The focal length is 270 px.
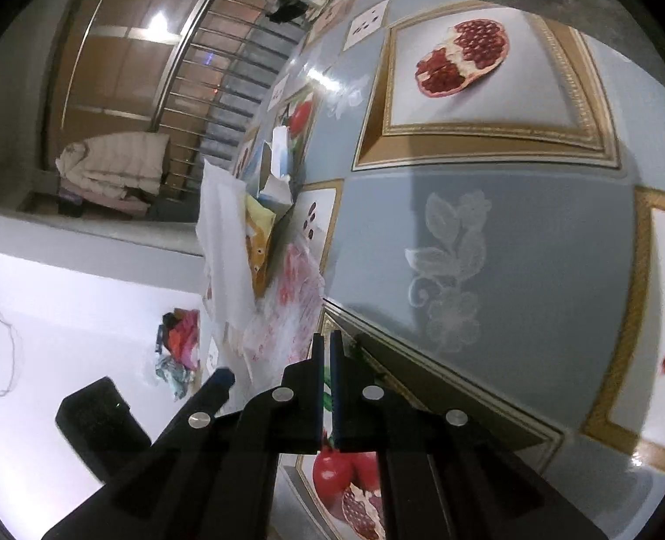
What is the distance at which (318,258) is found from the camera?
0.534ft

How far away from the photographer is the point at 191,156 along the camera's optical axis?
2.04m

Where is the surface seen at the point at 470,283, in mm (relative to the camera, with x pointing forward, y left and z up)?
(81, -45, -4)

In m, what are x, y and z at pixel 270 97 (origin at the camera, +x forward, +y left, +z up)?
(0.374, 0.101, 0.288)

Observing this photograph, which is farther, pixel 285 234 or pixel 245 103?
pixel 245 103

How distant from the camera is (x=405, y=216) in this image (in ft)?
0.36

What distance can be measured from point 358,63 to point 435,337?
202 mm

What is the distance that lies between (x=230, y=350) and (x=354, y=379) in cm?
24.8

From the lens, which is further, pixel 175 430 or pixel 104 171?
pixel 104 171

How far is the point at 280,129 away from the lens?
0.20 meters

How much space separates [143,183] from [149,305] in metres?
0.94

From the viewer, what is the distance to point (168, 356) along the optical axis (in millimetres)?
1236

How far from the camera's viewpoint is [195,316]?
1352 mm

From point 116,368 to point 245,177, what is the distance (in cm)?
164.1

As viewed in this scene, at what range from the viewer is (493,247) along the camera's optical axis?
0.07m

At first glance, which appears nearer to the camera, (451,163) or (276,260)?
(451,163)

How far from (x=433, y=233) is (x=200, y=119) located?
2.44 m

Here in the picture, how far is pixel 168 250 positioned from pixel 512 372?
165.1 cm

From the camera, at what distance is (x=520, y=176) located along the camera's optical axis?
2.69 inches

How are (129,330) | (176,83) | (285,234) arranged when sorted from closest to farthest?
(285,234)
(129,330)
(176,83)

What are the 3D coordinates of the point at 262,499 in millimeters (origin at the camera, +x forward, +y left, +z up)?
(40, 14, -48)

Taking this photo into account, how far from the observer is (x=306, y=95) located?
0.24 metres

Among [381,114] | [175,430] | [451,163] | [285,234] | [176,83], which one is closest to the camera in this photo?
[175,430]
